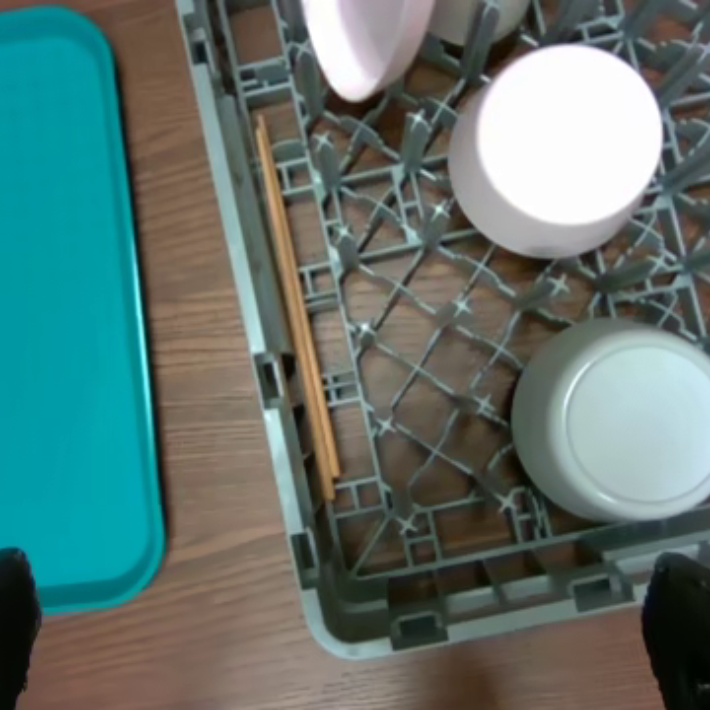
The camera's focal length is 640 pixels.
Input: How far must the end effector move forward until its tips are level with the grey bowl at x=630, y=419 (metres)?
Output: about 0.215 m
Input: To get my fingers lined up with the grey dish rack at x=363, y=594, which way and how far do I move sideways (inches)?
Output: right by 0.6 in
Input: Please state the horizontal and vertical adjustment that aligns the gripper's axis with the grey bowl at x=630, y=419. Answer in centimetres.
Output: right by 15.0 cm, down by 9.7 cm
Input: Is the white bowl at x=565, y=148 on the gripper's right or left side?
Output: right
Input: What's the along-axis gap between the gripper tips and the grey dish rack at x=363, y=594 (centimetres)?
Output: about 22.0 cm
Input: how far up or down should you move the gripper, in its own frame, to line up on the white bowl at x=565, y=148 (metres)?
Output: up by 0.029 m
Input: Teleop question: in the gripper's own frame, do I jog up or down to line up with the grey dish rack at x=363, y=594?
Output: down
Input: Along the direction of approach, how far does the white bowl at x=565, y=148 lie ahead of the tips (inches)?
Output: about 11.1 in
